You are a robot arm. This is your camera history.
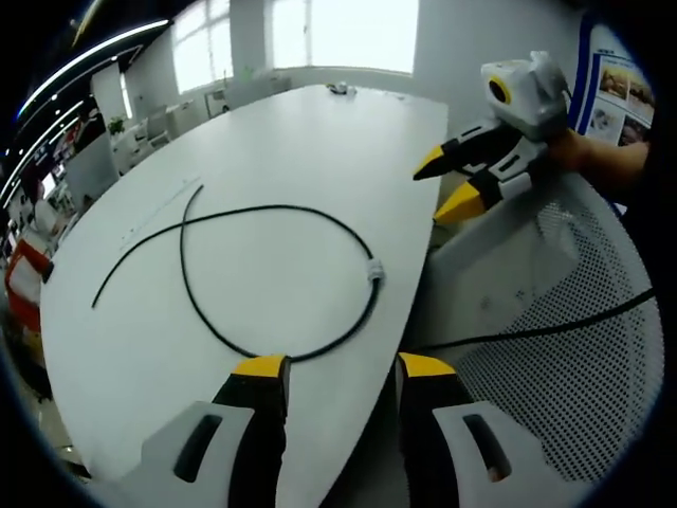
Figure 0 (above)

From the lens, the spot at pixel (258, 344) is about 23.2 cm away.
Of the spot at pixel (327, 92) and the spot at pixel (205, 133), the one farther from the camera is the spot at pixel (327, 92).
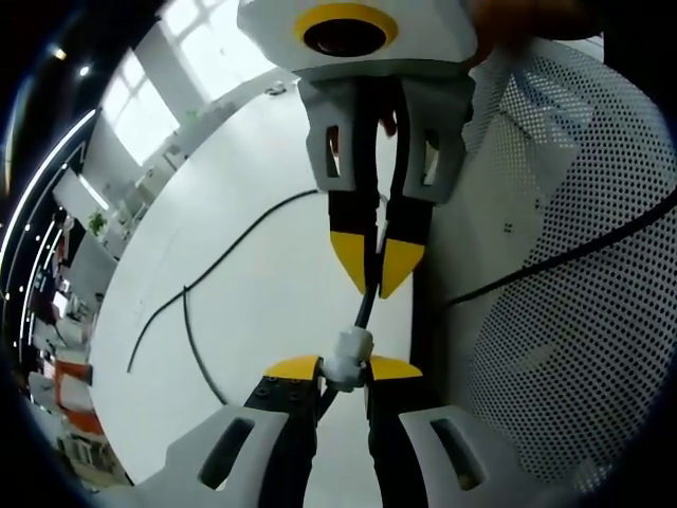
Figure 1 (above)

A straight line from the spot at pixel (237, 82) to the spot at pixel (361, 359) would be 273.4 cm long.
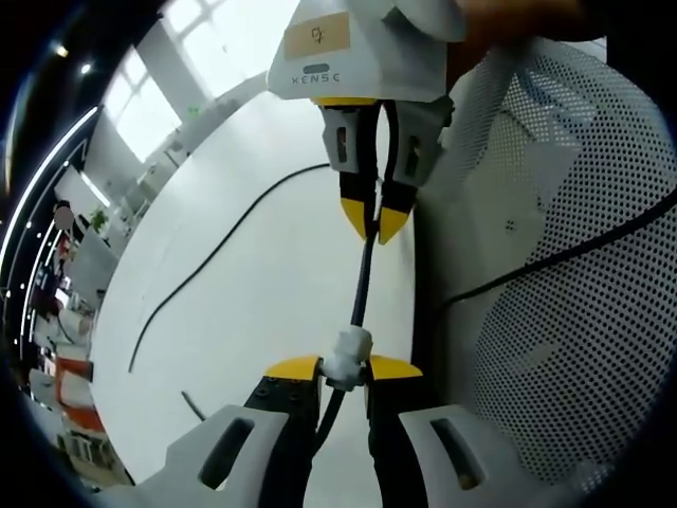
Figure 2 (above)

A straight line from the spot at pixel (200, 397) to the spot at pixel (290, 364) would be 25.0 cm long.
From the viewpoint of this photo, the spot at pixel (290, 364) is 9.3 cm away.
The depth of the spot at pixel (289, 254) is 29.6 cm.
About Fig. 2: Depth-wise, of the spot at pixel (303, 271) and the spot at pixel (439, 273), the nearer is the spot at pixel (439, 273).
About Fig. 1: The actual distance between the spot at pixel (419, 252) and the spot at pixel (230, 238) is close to 35.3 cm.
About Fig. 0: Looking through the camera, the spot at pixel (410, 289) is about 28.4 cm away.
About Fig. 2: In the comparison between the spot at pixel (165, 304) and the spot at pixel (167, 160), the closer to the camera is the spot at pixel (165, 304).
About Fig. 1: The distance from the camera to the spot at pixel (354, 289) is 23.9 cm.
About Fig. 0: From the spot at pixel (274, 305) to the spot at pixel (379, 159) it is 43.4 cm.
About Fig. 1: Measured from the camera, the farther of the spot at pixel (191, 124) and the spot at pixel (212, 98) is the spot at pixel (212, 98).
